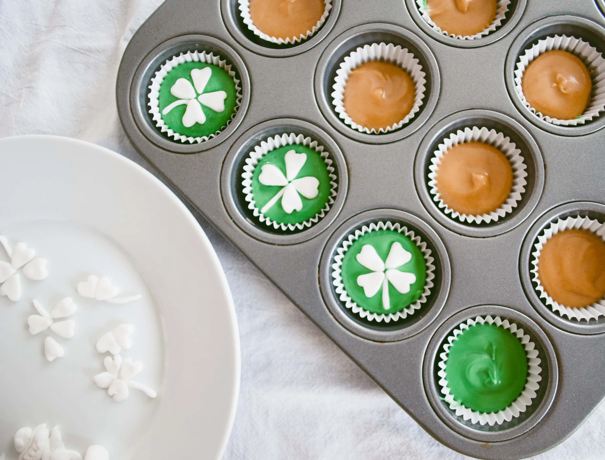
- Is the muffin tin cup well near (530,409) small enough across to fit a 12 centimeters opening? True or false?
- true
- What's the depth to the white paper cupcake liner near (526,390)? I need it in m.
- 0.298 meters
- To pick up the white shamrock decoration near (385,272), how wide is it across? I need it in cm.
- 2.5 centimeters
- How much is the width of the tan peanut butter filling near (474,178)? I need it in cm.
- 3.2 centimeters
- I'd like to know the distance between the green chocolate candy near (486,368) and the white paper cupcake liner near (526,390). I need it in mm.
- 19 millimeters
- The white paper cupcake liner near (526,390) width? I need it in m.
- 0.044 meters
